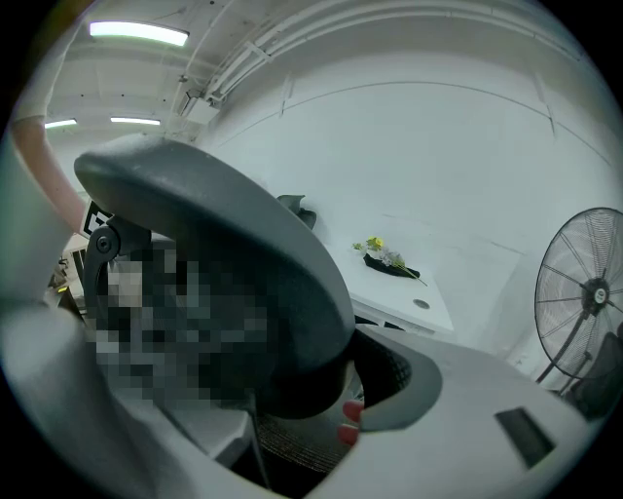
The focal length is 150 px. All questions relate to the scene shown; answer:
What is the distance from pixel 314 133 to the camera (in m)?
1.182

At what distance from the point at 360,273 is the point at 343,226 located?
528 millimetres

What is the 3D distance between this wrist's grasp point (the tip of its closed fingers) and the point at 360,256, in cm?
96.5

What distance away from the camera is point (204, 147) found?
2.859 meters

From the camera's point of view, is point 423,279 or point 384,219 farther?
point 384,219

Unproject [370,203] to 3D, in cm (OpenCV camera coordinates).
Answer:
(42.1, -33.7, 101.6)

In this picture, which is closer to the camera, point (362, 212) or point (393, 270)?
point (393, 270)

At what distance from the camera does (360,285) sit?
597 mm

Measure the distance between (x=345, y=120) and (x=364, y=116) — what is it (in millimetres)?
172

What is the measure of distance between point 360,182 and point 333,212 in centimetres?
32.1

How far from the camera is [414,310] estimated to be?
446mm

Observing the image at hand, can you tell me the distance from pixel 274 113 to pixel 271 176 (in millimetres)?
875

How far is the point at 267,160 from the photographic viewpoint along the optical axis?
1576mm

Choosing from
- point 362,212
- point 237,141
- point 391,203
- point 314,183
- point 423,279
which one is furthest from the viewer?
point 237,141

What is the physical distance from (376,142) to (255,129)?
1720 millimetres

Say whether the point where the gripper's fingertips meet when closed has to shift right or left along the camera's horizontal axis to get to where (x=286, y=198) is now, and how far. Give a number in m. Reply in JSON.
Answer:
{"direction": "left", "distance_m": 0.229}

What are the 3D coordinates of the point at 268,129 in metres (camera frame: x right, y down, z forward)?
(-0.559, -1.510, 1.519)

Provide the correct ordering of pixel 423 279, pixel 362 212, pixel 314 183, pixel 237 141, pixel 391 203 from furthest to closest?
pixel 237 141 > pixel 314 183 > pixel 362 212 > pixel 391 203 > pixel 423 279

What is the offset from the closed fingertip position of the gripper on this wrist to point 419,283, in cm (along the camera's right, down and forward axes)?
(58.1, 12.9, 58.4)

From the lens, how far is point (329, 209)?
120.8 cm

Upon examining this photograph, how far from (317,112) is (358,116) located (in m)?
0.445

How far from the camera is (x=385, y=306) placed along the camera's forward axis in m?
0.461

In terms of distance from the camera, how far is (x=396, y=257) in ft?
2.643

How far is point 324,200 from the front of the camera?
122.4 centimetres

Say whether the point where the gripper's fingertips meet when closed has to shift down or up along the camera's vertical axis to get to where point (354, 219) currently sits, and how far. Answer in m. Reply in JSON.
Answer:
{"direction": "up", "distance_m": 0.280}

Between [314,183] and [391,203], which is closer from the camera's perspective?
[391,203]

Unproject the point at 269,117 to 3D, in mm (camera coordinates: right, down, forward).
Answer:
(-561, -1699, 1494)
